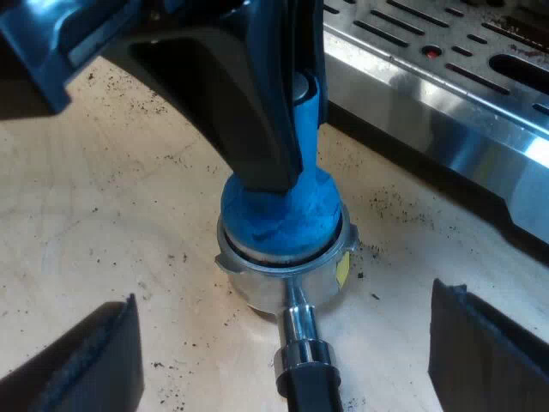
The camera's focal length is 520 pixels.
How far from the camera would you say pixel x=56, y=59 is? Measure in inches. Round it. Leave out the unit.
4
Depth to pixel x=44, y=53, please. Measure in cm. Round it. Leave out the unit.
10
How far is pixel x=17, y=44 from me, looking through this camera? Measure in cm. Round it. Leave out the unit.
9
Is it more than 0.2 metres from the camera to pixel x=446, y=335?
No
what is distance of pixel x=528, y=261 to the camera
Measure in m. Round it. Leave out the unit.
0.27
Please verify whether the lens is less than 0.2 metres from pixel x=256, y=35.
Yes
